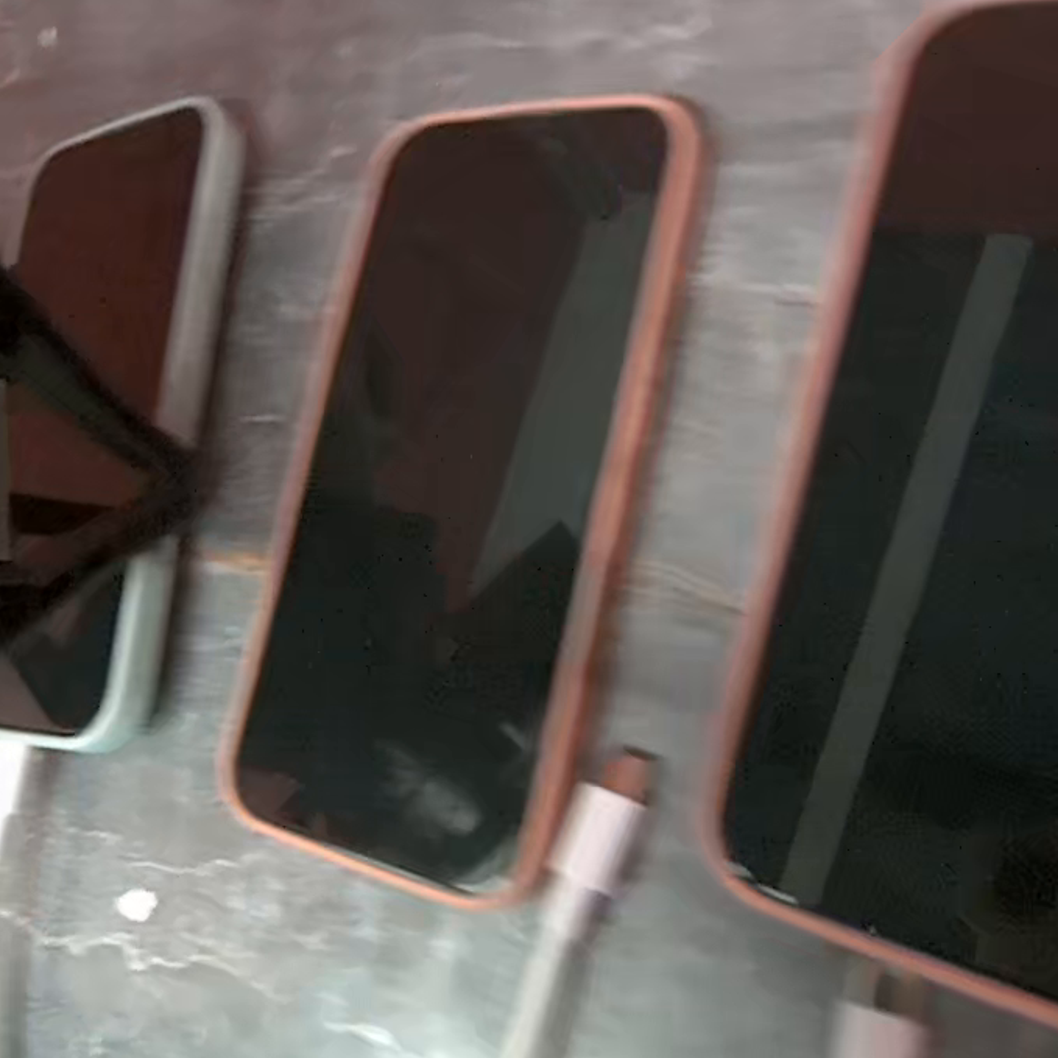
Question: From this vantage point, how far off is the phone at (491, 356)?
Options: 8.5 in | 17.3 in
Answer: 8.5 in

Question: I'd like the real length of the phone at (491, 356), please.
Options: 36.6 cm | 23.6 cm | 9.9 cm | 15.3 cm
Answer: 15.3 cm

